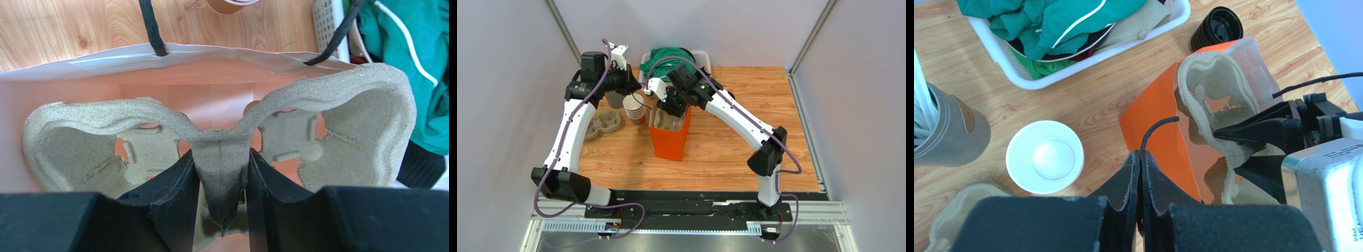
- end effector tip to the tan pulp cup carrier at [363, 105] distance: 89 millimetres
